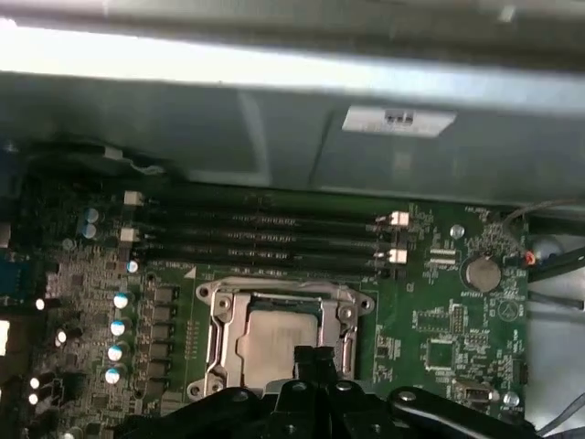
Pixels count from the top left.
1. 10 centimeters: is the round coin battery located at (482, 271) farther than that from the camera? Reply YES or NO.
YES
2. What is the distance between the camera and the cpu cover located at (284, 296)? [cm] No need to be exact.
20 centimeters
3. Camera-to-green motherboard located at (439, 330) range? [cm] No need to be exact.
21 centimeters
